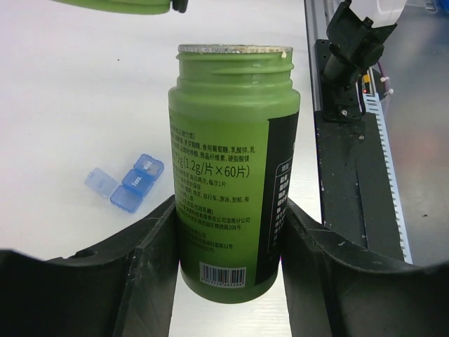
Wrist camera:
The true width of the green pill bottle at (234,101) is 45 millimeters.
